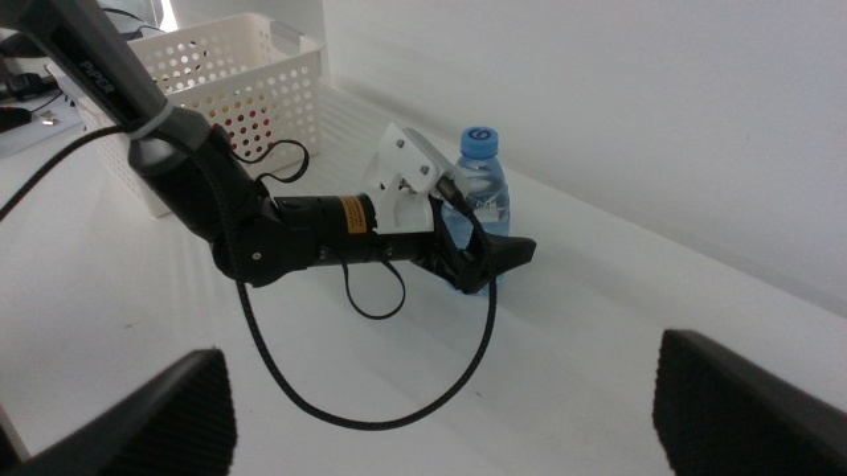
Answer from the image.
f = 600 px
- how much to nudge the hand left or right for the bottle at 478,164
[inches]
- 1.5 inches to the right.
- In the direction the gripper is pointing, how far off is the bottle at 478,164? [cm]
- Roughly 39.6 centimeters ahead of the tips.
